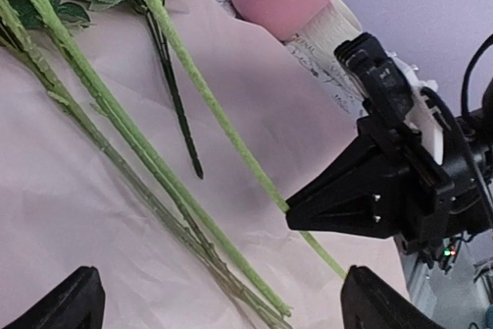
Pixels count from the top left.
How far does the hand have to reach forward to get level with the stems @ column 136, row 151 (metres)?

About 0.129 metres.

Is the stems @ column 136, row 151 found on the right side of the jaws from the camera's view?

No.

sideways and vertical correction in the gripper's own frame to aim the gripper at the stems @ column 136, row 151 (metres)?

Left: 0.059 metres; down: 0.030 metres.

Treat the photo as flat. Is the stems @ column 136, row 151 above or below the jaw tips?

Above.

